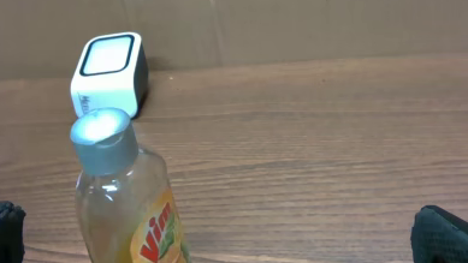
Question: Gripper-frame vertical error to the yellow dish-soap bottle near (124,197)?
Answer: Down by 2.9 in

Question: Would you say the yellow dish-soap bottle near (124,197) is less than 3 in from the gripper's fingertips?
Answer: No

